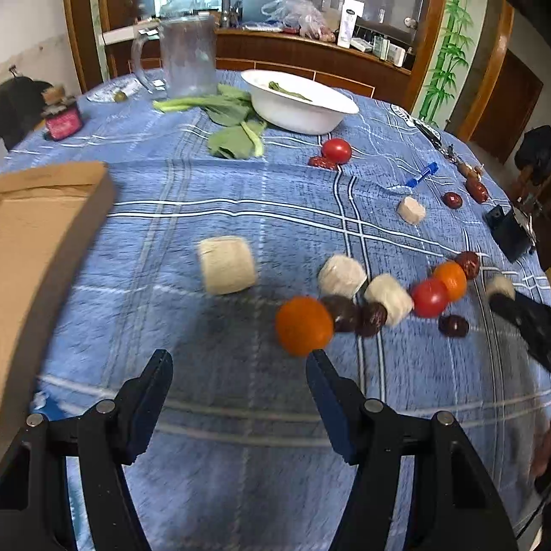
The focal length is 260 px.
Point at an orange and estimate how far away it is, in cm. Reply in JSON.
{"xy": [303, 324], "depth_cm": 13.1}
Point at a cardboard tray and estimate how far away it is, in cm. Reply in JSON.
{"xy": [18, 236], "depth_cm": 18.4}
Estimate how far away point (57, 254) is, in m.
0.14
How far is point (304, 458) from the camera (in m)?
0.12
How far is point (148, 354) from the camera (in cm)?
14.3
